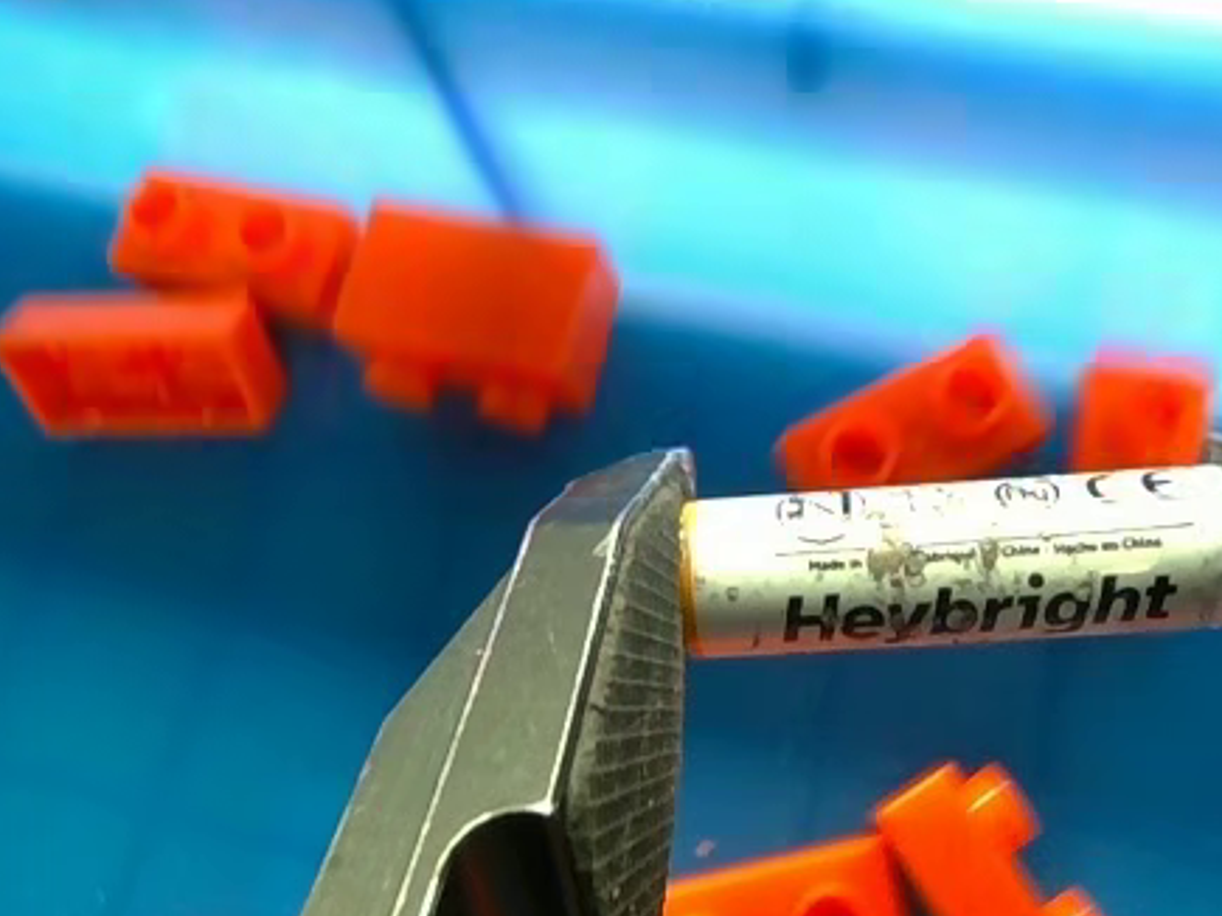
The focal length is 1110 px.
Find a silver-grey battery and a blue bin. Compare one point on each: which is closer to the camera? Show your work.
Silver-grey battery: pixel (1071, 554), depth: about 9.4 cm
Blue bin: pixel (153, 644), depth: about 14.4 cm
Compare the depths: 9.4 < 14.4
Answer: silver-grey battery
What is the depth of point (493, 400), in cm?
14.9
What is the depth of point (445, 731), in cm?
6.4
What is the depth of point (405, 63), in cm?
12.6
